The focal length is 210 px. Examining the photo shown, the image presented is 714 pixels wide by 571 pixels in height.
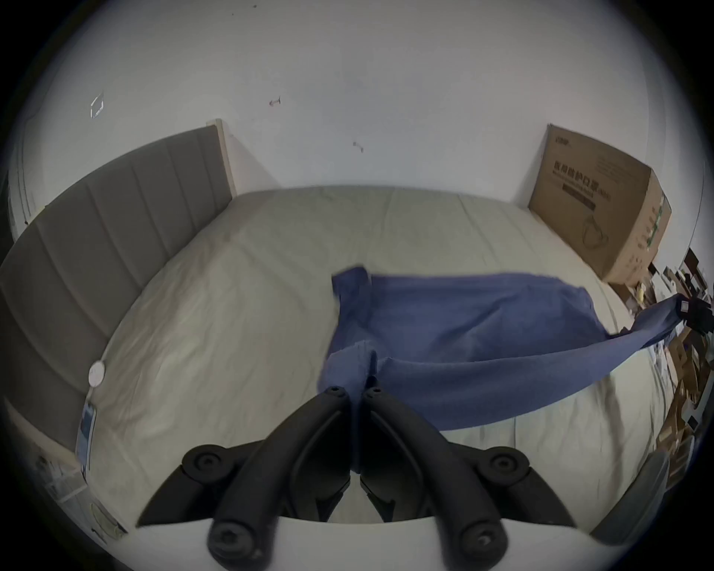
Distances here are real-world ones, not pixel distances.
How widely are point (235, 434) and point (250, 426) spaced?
24 mm

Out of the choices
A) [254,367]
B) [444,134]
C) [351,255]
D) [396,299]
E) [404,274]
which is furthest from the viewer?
[444,134]

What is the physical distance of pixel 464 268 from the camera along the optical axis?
423 millimetres

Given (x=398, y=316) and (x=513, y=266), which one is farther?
(x=513, y=266)

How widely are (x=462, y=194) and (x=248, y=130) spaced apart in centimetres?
98.2

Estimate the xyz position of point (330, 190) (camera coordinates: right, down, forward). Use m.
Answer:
(-0.107, -0.381, 0.783)

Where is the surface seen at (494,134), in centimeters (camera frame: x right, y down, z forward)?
(60.2, -67.0, 64.3)

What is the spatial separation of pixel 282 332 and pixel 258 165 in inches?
33.25

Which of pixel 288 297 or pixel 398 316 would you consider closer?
pixel 398 316

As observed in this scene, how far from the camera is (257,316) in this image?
32.5 cm

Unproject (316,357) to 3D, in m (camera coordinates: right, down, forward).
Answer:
(-0.055, 0.097, 0.275)

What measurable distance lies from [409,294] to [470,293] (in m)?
0.12

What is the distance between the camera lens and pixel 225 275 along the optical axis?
15.78 inches

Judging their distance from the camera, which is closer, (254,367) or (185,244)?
(254,367)

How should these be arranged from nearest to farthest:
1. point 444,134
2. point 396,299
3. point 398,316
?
1. point 398,316
2. point 396,299
3. point 444,134

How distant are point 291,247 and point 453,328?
382 millimetres

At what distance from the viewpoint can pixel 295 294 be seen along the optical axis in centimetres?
36.3

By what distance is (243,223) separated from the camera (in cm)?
59.2

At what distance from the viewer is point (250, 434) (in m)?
0.19

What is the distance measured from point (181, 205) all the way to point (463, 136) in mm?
1104

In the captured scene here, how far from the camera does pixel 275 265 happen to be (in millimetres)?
423

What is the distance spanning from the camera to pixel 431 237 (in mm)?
513

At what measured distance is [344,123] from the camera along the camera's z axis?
677 millimetres
